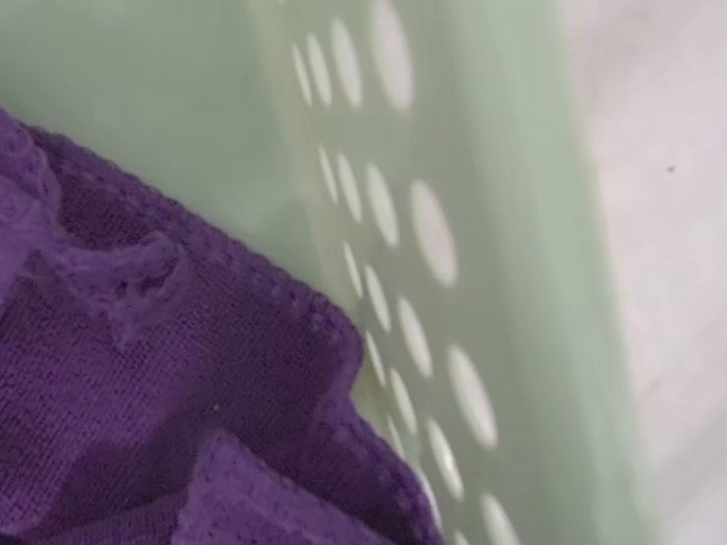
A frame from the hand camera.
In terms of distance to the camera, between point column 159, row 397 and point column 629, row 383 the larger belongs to point column 629, row 383.
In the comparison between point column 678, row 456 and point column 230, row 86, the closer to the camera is point column 230, row 86.
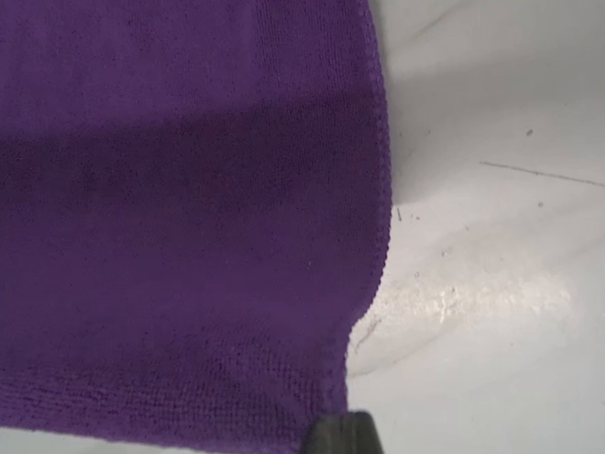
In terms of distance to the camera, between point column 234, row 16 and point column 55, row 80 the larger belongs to point column 55, row 80.
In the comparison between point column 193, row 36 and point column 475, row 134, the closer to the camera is point column 475, row 134.
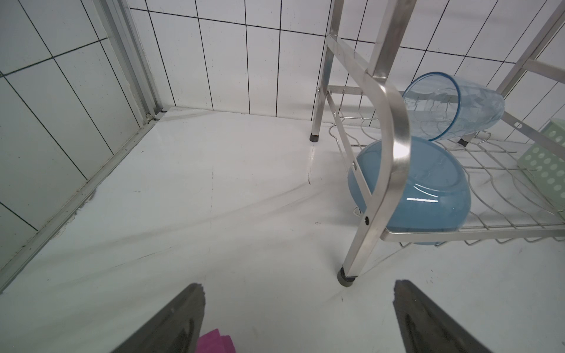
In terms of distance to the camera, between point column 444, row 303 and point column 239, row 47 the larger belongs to point column 239, row 47.
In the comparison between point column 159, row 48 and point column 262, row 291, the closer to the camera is point column 262, row 291.
